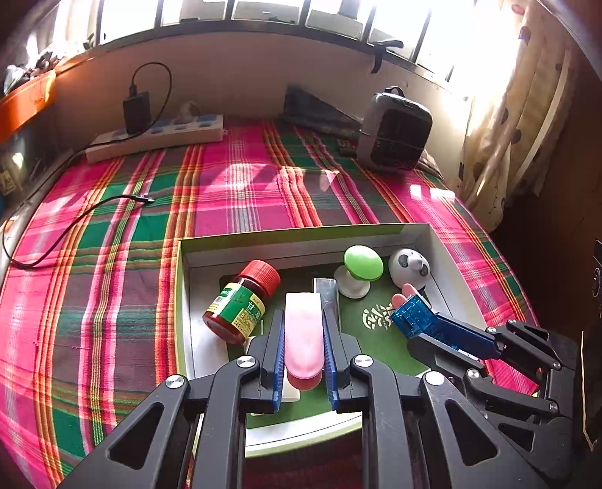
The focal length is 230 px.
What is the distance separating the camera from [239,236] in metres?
0.171

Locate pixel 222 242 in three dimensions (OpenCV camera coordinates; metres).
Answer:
(-0.059, -0.002, 0.170)

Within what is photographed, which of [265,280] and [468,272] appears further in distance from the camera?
[468,272]

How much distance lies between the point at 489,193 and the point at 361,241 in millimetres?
500

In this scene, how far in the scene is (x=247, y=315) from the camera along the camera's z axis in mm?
135

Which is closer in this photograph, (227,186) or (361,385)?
(361,385)

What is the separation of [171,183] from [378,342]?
0.277 meters

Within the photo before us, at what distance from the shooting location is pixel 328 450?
10.8 centimetres

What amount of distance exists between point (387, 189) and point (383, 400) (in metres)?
0.320

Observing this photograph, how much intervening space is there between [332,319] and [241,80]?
1.480ft

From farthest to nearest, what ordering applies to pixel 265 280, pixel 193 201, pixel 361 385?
pixel 193 201
pixel 265 280
pixel 361 385

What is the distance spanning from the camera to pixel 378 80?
409 mm

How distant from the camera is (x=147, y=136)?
28.6 centimetres

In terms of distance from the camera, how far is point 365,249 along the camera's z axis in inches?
7.35

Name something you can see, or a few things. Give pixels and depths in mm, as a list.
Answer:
- red-capped bottle (242, 302): 137 mm
- silver lighter (326, 292): 177 mm
- panda-faced dome (408, 266): 200 mm
- pink oblong case (303, 332): 106 mm
- open tray (301, 235): 187 mm

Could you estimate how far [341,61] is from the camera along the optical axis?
1.202 ft

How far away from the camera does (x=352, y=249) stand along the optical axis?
0.184 m

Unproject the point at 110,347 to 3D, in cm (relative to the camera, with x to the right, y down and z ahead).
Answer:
(-14.3, 7.5, 11.9)
